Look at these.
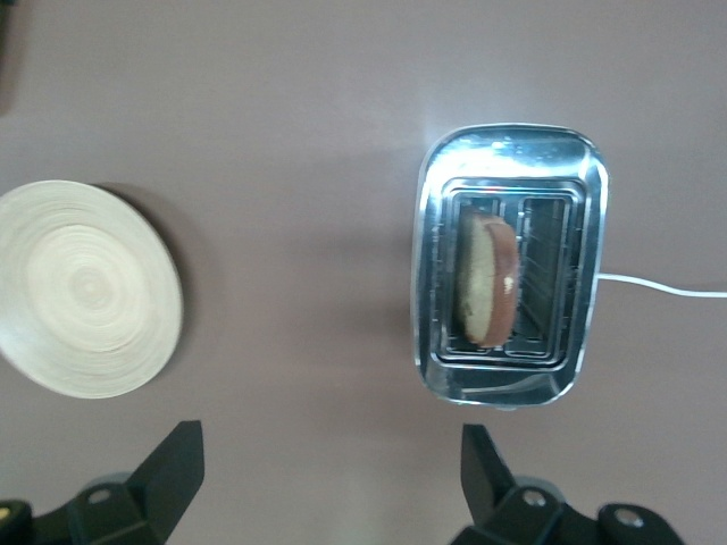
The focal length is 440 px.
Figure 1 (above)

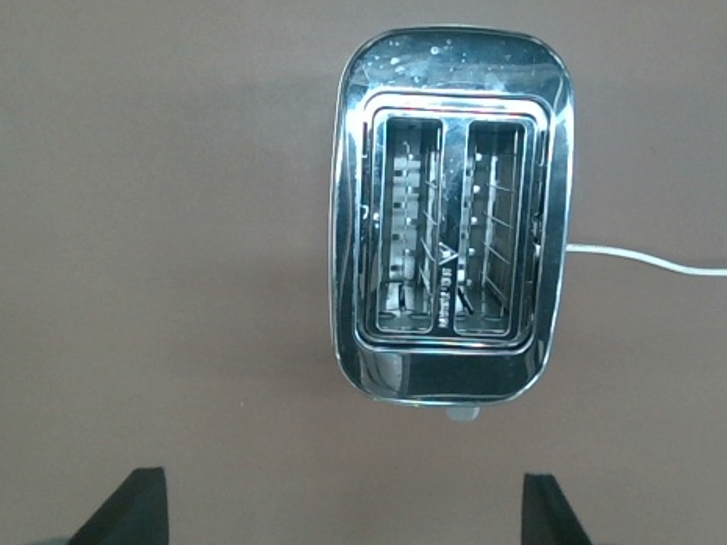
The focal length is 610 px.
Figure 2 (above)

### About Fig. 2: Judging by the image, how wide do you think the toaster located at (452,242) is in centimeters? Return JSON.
{"result_cm": 15.5}

